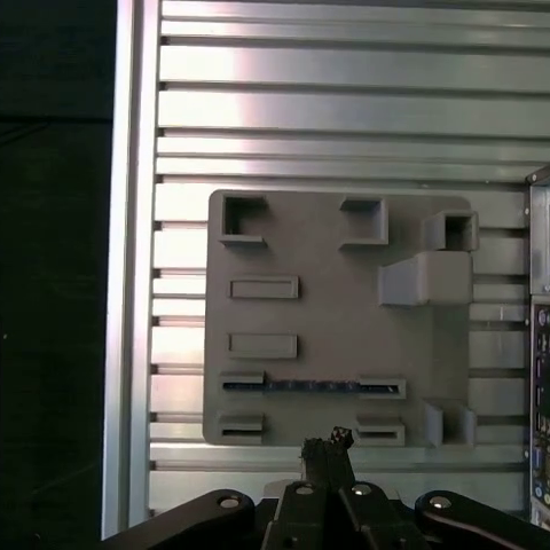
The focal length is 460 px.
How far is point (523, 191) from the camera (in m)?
0.387
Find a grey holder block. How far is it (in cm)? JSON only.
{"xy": [438, 275], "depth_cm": 23.6}
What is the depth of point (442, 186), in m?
0.385
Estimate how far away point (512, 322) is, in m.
0.385
